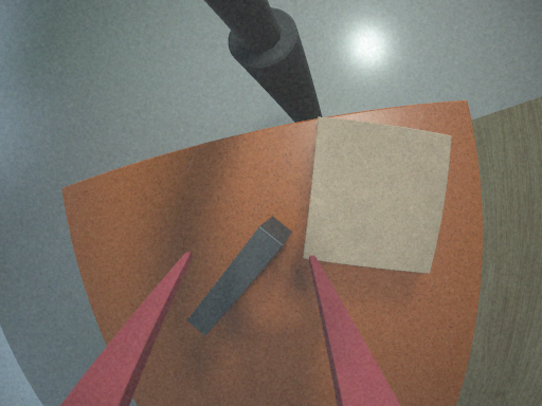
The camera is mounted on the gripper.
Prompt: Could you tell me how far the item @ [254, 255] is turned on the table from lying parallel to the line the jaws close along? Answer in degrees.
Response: 54 deg

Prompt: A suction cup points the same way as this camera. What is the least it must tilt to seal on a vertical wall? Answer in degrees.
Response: 75 deg

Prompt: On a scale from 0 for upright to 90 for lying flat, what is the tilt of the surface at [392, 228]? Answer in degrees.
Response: 90 deg

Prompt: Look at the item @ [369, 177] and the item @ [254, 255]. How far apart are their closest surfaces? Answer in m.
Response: 0.019m

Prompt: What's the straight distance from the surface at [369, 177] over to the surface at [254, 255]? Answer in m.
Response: 0.149m

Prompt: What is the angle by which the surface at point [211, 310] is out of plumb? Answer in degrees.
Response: 90 deg

